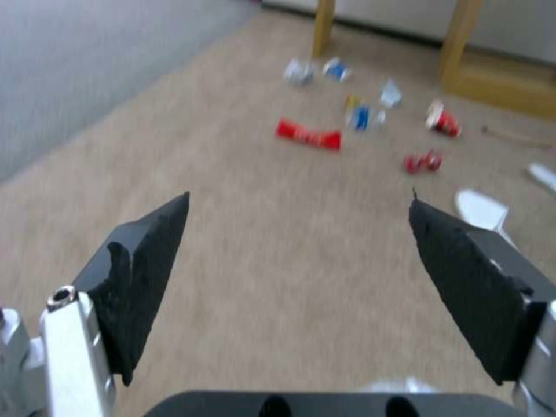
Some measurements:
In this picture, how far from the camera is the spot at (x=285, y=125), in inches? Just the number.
39.7
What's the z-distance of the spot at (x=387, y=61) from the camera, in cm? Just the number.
160.5
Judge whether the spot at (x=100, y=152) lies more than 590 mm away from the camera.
yes
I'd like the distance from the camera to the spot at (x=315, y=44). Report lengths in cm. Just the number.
150.9
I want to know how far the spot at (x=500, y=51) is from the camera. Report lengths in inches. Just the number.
67.9
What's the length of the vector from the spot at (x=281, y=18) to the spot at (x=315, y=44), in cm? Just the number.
60.7
